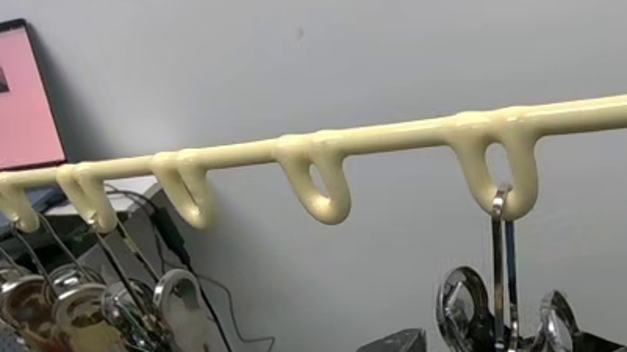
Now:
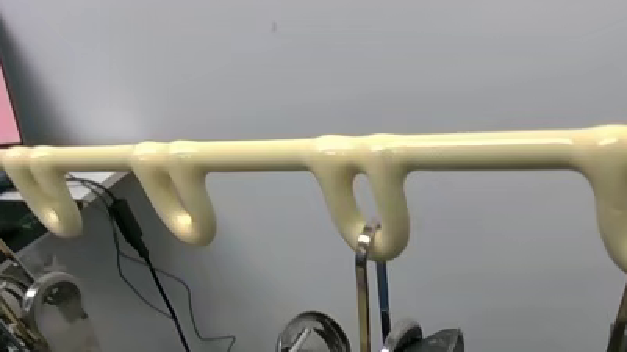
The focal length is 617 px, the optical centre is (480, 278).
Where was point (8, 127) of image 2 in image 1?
[52, 146]
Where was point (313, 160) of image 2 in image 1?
moved
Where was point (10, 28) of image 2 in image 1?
[49, 49]
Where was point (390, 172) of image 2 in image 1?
moved
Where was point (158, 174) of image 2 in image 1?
moved
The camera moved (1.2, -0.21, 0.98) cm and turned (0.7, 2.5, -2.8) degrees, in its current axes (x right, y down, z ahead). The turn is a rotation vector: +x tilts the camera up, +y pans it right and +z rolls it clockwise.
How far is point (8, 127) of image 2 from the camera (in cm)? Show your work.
In image 1: (52, 146)
Lens distortion: too large to triangulate
Estimated depth: about 93.2 cm
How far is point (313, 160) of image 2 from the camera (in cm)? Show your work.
In image 1: it moved, so can't triangulate
Estimated depth: about 8.9 cm
